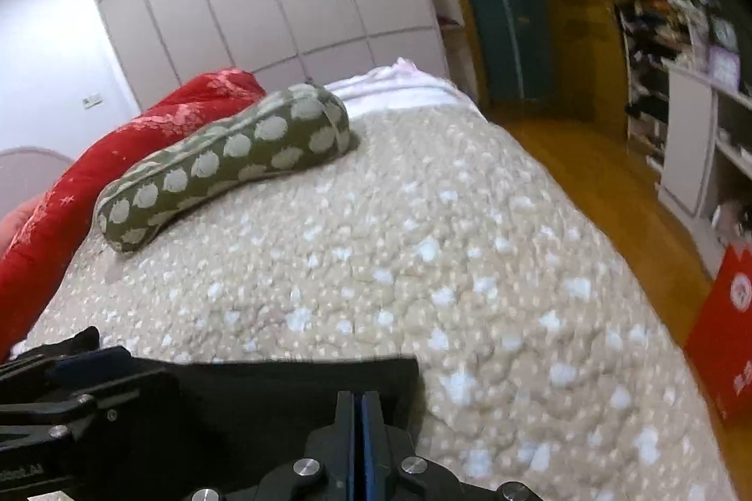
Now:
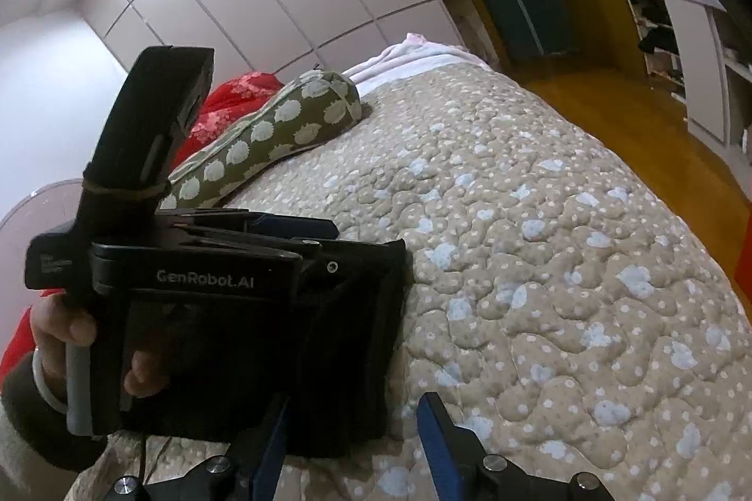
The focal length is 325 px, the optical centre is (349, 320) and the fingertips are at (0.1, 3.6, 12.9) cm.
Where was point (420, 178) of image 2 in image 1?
[431, 267]
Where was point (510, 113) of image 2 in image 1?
[528, 195]
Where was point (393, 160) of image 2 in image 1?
[396, 229]
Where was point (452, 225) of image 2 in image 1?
[471, 347]
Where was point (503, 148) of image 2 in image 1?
[528, 248]
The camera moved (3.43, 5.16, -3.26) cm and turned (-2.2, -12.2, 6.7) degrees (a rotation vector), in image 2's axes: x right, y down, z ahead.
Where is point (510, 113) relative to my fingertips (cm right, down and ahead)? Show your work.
In image 1: (528, 195)
Lens distortion: too large to triangulate
Estimated depth ≈ 21.0 cm
Right of the camera ≈ 13.7 cm
Down from the camera ≈ -17.6 cm
From the fingertips = (right, down, depth) − fingertips = (13.7, -17.6, 21.0) − (0.1, 3.6, 12.9) = (13.6, -21.2, 8.1) cm
Is that point where the fingertips would close? no
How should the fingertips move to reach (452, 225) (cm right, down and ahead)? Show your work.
In image 1: (471, 347)
Lens distortion: small
Corrected for the turn = (471, 347) rotated by (2.2, 12.2, -6.7) degrees = (560, 316)
Disparity in x = 560 − 452 = 108 px
Pixels from centre = 560 − 349 = 211 px
Depth = (focal length × move right − pixels from centre × move ahead) ÷ disparity = (325 × 3.43 − 211 × (-3.26)) ÷ 108 = (1114.75 − (-687.86)) ÷ 108 = 1802.61 ÷ 108 = 16.7 cm
Right of the camera ≈ 5.7 cm
Down from the camera ≈ -5.2 cm
From the fingertips = (right, down, depth) − fingertips = (5.7, -5.2, 16.7) − (0.1, 3.6, 12.9) = (5.6, -8.8, 3.8) cm
Is that point where the fingertips would close? no
